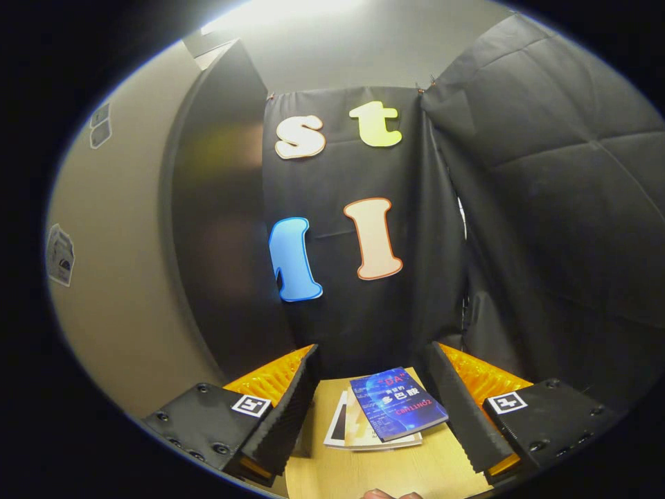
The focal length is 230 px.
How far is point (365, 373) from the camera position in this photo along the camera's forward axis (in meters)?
0.800

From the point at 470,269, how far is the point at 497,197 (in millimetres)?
317

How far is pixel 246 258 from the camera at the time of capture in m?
0.400

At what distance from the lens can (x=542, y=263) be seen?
1.097 ft

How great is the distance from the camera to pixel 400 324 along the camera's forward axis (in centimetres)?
79.4

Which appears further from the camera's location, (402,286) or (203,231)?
(402,286)

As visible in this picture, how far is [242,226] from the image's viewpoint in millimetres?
400

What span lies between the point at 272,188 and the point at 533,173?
0.782 metres

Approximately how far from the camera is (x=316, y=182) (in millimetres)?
770

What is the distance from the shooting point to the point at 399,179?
762 mm

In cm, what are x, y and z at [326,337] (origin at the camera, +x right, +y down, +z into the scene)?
(-3.4, 37.7, 78.3)

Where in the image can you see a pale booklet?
(352, 433)

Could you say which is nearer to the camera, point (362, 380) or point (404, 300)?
point (362, 380)

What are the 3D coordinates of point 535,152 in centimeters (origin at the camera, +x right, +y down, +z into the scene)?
(41.3, -24.8, 27.7)

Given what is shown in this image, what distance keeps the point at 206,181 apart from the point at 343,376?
0.907 m

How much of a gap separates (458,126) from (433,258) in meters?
0.542

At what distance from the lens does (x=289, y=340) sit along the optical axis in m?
0.520

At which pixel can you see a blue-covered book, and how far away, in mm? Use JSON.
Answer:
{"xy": [397, 403], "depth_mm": 399}

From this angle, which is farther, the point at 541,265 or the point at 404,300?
the point at 404,300
